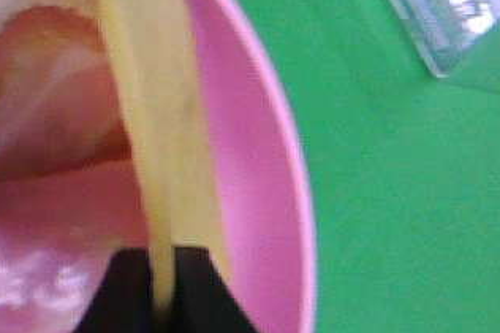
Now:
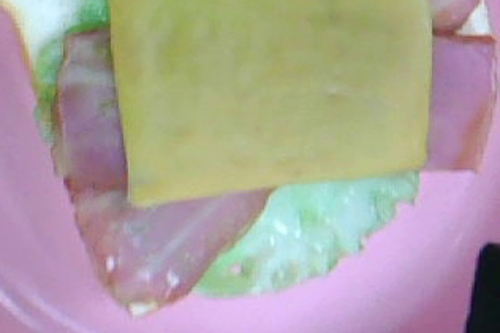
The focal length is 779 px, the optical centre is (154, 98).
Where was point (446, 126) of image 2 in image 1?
hidden
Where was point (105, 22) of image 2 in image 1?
out of view
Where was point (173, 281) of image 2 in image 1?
out of view
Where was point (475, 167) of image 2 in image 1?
hidden
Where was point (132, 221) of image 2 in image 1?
out of view
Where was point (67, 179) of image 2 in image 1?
out of view
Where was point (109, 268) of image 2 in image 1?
out of view
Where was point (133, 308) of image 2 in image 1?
out of view
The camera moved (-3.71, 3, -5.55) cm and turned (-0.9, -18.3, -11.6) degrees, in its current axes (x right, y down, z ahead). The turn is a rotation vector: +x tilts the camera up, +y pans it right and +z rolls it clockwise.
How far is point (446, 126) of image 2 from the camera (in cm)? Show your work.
In image 1: hidden, so can't triangulate
Depth by eye: about 23.1 cm
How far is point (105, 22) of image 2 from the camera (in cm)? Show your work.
In image 1: out of view, so can't triangulate
Depth by eye: about 21.1 cm
